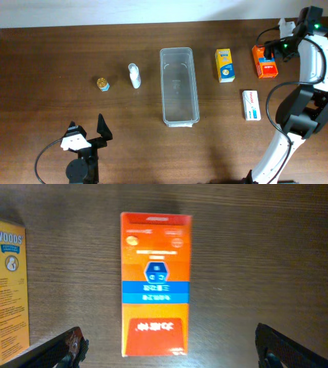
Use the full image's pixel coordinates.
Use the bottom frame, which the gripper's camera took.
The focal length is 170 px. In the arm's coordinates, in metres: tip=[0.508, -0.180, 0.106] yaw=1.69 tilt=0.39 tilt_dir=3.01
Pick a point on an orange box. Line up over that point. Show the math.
Orange box: pixel (154, 281)
Going straight down, the gripper lands at: (155, 305)
Offset right in the picture ≈ -0.001 m
Offset up in the picture ≈ 0.025 m
Picture right, in the arm's axes = (cos(yaw), sin(yaw)) = (cos(1.69), sin(1.69)) = (-0.119, 0.993)
Picture up, in the arm's axes = (-sin(yaw), cos(yaw)) = (-0.993, -0.119)
Move = offset right · picture right + offset up · picture up = -0.001 · (-0.119, 0.993) + 0.025 · (-0.993, -0.119) = (-0.025, -0.004) m
Target = tip + move = (0.508, -0.180) + (-0.025, -0.004) = (0.483, -0.184) m
Distance to move = √((-0.025)² + (-0.004)²) = 0.025 m
Lined up before moving (within 0.02 m)? 0.025 ≥ 0.02, so no
